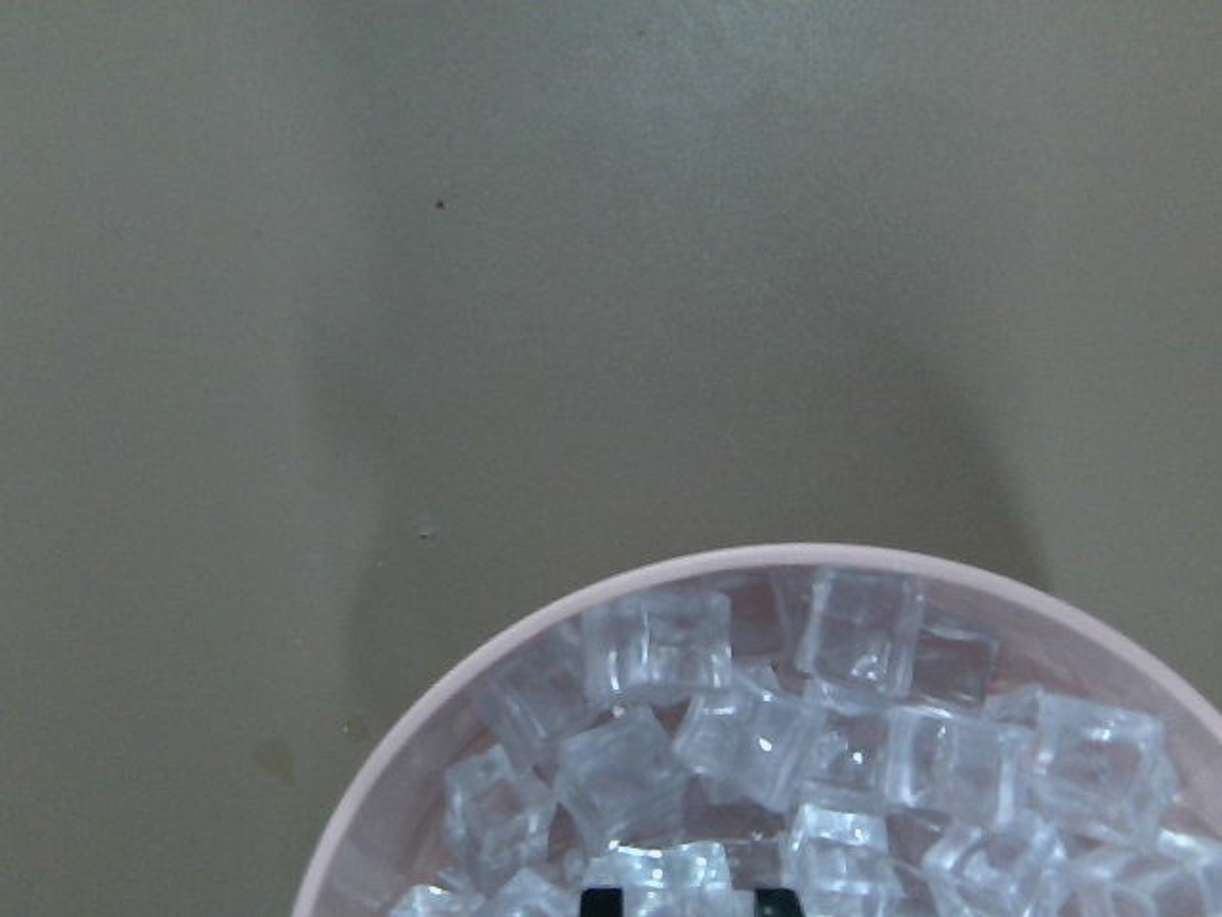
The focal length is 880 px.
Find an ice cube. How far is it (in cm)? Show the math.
Position in the image: (655, 648)
Opposite edges: (582, 651), (727, 642)
Size in pixels = sqrt((727 - 582)^2 + (651 - 642)^2) = 145 px
Actual size: about 2.9 cm
Depth = focal length * actual size / size in pixels = 880 * 2.9 / 145 = 17.6 cm
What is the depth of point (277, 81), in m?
0.256
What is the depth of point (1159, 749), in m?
0.169
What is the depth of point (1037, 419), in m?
0.248
